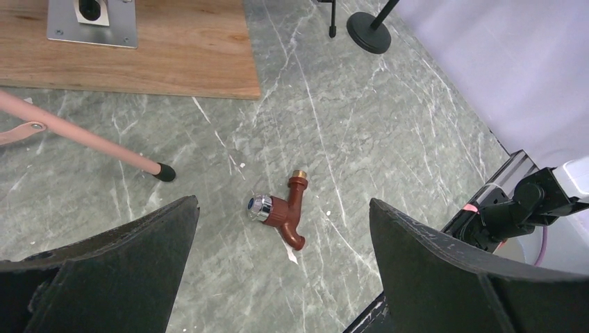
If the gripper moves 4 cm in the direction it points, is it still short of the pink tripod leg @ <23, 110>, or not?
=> Yes
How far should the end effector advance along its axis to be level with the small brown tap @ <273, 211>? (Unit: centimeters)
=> Approx. 11.2 cm
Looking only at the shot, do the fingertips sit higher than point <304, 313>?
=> Yes
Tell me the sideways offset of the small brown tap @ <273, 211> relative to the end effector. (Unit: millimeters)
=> Left 20 mm
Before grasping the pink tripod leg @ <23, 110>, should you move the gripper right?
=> No
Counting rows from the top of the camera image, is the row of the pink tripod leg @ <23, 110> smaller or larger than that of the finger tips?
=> Smaller
